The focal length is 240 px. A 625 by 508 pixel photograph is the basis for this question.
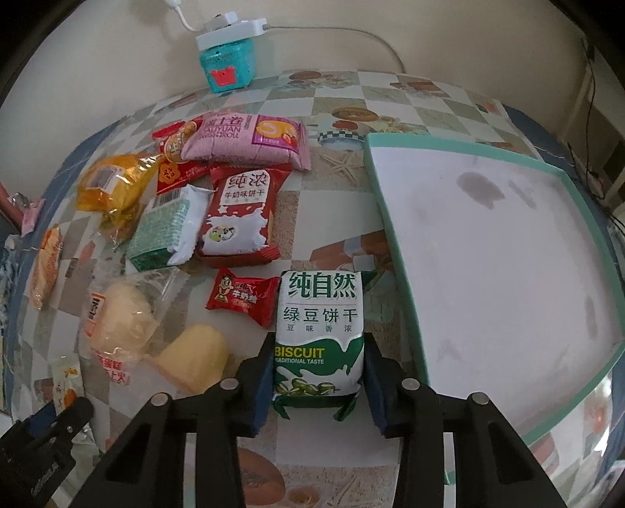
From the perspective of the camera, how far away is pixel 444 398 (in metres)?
0.07

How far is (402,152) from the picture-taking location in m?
0.17

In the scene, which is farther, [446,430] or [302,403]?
[302,403]

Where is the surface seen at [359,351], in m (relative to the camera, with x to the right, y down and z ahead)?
(0.019, 0.033, 0.098)

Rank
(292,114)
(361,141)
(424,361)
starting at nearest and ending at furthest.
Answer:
(424,361) → (361,141) → (292,114)

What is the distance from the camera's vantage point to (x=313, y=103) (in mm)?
240

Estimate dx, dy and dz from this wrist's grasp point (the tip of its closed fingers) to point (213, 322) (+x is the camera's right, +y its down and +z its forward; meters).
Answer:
(-0.064, -0.008, 0.004)

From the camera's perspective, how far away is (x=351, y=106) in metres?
0.23

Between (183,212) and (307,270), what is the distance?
85mm

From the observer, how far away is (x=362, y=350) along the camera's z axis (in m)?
0.10

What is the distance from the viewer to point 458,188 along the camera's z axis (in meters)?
0.17

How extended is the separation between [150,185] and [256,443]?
0.835ft

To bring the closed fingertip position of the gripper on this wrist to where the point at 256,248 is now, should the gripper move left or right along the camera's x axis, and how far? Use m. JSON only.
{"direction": "left", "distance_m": 0.034}

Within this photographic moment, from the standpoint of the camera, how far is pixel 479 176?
0.18m

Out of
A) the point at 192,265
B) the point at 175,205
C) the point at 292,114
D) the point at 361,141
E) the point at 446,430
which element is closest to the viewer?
the point at 446,430

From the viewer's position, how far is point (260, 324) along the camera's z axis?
13.0cm

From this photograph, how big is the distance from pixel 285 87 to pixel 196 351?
35.8 centimetres

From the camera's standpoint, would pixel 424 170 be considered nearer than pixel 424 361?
No

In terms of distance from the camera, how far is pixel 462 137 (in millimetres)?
210

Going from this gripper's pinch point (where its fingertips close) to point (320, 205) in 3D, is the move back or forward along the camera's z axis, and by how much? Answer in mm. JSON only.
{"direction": "forward", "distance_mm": 38}

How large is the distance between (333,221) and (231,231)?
68 millimetres

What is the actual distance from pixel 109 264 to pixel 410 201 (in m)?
0.26

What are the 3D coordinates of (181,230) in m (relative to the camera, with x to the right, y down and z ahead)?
(-0.079, -0.026, 0.122)

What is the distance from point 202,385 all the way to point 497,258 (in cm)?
20.2

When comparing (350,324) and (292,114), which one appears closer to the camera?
(350,324)

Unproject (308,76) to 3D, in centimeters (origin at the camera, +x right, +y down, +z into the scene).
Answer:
(-1.4, -32.3, 29.2)

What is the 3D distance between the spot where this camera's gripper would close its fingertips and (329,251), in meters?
0.06
